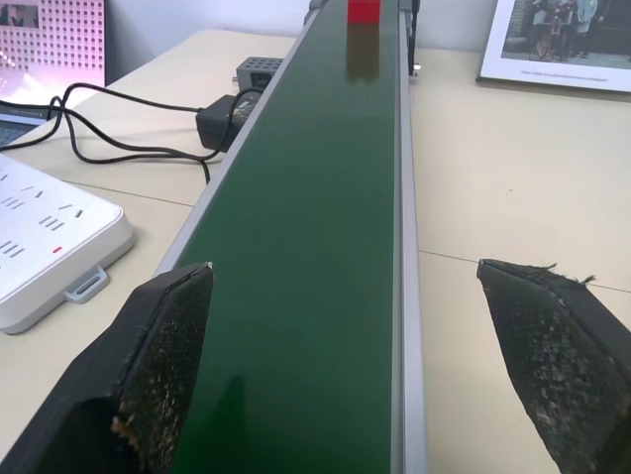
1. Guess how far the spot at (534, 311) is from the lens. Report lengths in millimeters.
77 mm.
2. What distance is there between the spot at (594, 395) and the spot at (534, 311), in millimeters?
19 mm.
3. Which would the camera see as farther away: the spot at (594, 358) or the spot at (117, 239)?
The spot at (117, 239).
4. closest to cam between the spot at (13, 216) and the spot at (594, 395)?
The spot at (594, 395).
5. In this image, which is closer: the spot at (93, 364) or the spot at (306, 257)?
The spot at (93, 364).
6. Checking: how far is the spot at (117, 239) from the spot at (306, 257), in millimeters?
153 mm.
